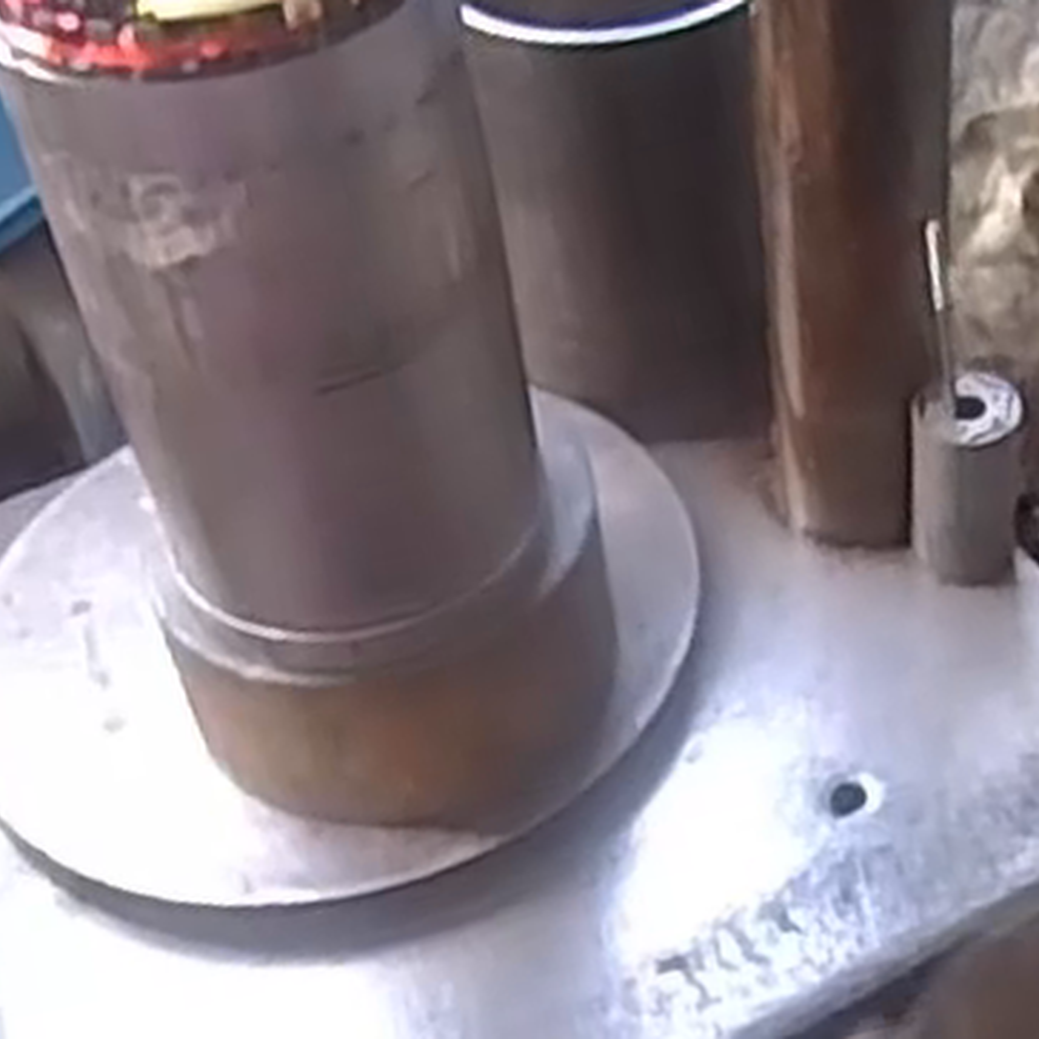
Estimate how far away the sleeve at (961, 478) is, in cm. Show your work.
Edges: (971, 369), (963, 586)
Physical size ≈ 7.9 cm
Apparent size = √((971 − 963)² + (586 − 369)²) = 217 px
Focal length ≈ 1910 px
Distance = focal length × physical size ÷ apparent size = 1910 × 7.9 ÷ 217 = 69.5 cm
